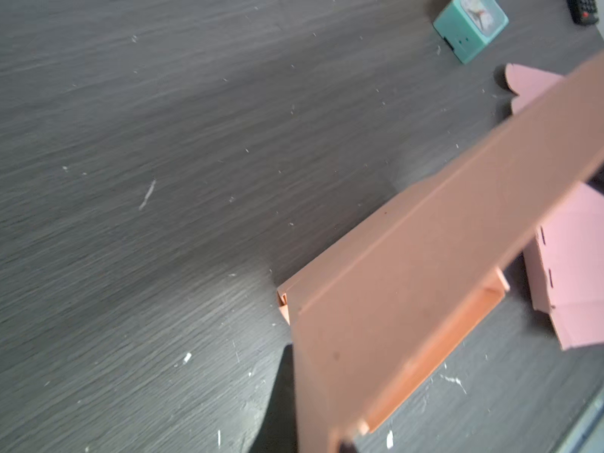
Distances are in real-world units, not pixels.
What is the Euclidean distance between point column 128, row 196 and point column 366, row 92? 23.5 centimetres
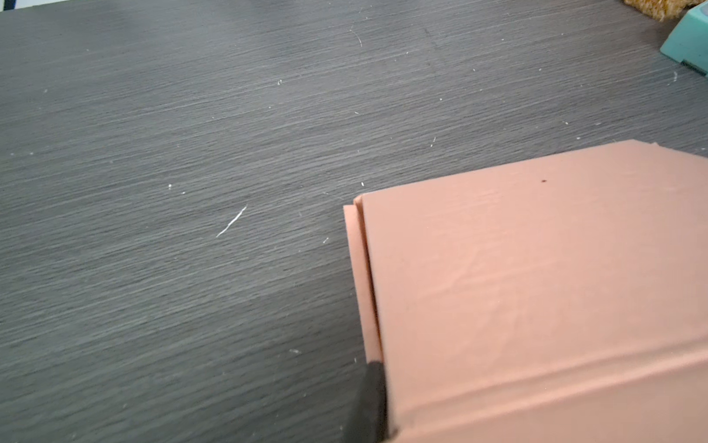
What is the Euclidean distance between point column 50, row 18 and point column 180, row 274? 36.7 centimetres
